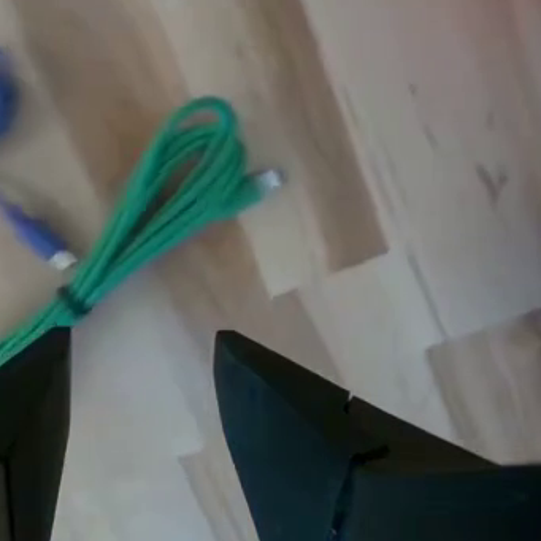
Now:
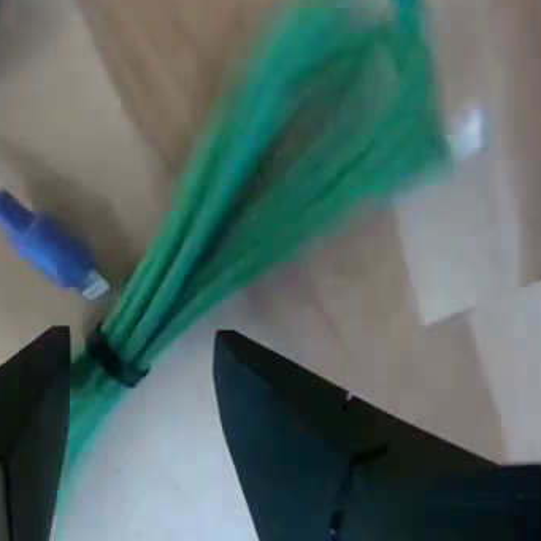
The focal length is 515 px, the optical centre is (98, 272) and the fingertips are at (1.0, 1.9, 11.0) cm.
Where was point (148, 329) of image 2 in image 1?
[94, 276]
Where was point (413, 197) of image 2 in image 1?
[249, 216]
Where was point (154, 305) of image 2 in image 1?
[100, 262]
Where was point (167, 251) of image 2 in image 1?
[112, 225]
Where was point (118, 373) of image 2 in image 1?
[73, 307]
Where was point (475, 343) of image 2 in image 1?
[306, 310]
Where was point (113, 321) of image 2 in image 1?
[74, 278]
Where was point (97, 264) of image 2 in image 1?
[65, 246]
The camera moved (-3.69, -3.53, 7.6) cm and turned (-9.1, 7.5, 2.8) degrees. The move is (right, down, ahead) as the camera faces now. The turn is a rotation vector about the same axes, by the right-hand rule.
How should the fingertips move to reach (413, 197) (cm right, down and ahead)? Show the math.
Match in image 1: (249, 216)
Lens distortion: small
With the camera's turn undone = (249, 216) rotated by (9.1, -7.5, -2.8) degrees = (177, 128)
Shift in x = 177 - 413 = -236 px
Pixels from centre = 177 - 98 = 79 px
Depth = (focal length · move right - pixels from centre · move ahead) / shift = (515 · (-3.69) - 79 · 7.6) / (-236) = (-1900.35 - 600.4) / (-236) = -2500.75 / (-236) = 10.6 cm
Right of the camera = (x - centre x) · depth / focal length = (413 - 98) · 10.6 / 515 = 6.5 cm
Down from the camera = (y - centre y) · depth / focal length = (197 - 272) · 10.6 / 515 = -1.5 cm
Offset = (right, down, depth) - fingertips = (6.5, -1.5, 10.6) - (1.0, 1.9, 11.0) = (5.5, -3.4, -0.4) cm
Between the fingers? no
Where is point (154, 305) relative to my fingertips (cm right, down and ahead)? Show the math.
Match in image 1: (100, 262)
Lens distortion: small
With the camera's turn undone = (100, 262) rotated by (9.1, -7.5, -2.8) degrees = (29, 180)
Shift in x = 29 - 154 = -125 px
Pixels from centre = 29 - 98 = -69 px
Depth = (focal length · move right - pixels from centre · move ahead) / shift = (515 · (-3.69) - (-69) · 7.6) / (-125) = (-1900.35 - (-524.4)) / (-125) = -1375.95 / (-125) = 11.0 cm
Right of the camera = (x - centre x) · depth / focal length = (154 - 98) · 11.0 / 515 = 1.2 cm
Down from the camera = (y - centre y) · depth / focal length = (305 - 272) · 11.0 / 515 = 0.7 cm
Offset = (right, down, depth) - fingertips = (1.2, 0.7, 11.0) - (1.0, 1.9, 11.0) = (0.2, -1.2, 0.0) cm
Between the fingers? maybe
